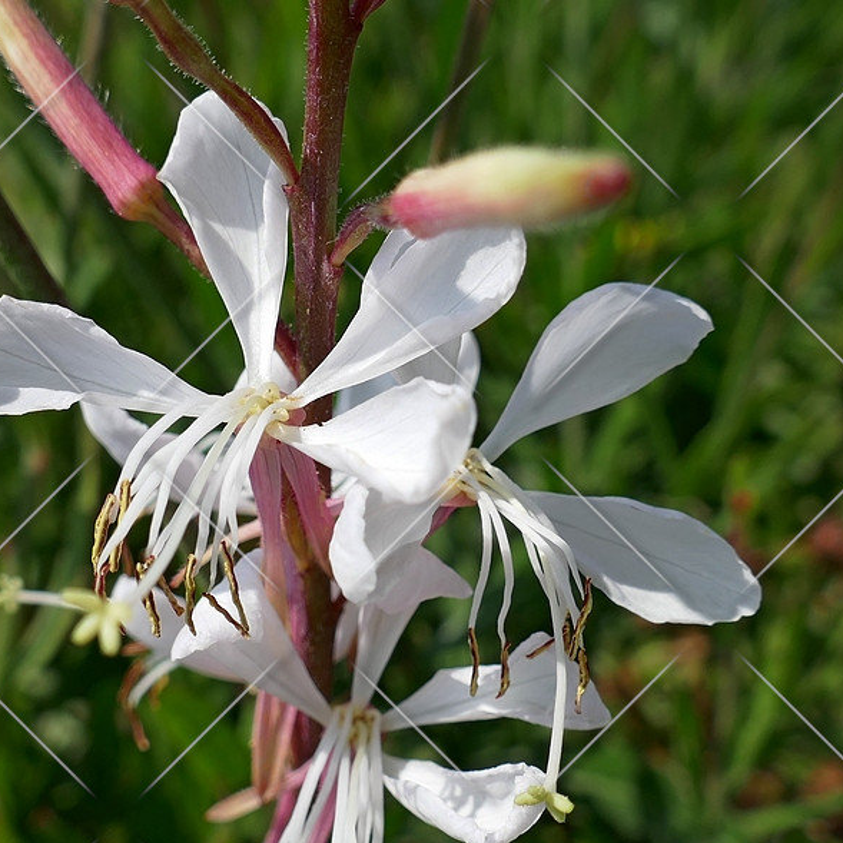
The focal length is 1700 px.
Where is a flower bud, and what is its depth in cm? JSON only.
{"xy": [504, 189], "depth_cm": 6.9}
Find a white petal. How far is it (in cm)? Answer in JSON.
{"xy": [35, 358], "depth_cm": 8.4}
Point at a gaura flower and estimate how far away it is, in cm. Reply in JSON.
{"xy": [265, 388], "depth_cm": 8.3}
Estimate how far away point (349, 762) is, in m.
0.093
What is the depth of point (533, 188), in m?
0.068
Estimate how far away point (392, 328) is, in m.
0.081
